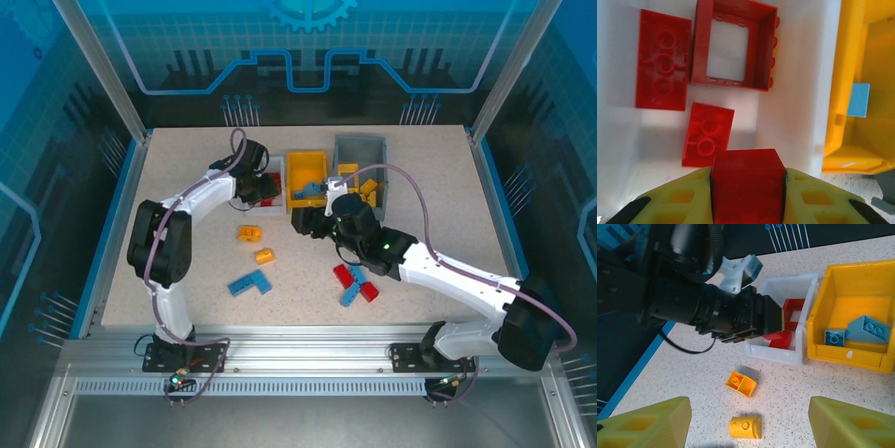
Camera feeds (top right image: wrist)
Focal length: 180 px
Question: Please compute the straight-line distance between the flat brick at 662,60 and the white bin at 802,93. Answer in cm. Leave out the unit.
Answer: 9

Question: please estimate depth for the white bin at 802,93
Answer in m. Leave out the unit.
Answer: 0.12

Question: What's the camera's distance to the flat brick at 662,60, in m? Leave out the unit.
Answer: 0.12

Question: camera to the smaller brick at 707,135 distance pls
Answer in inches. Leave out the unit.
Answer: 5

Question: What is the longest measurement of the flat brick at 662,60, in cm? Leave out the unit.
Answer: 6

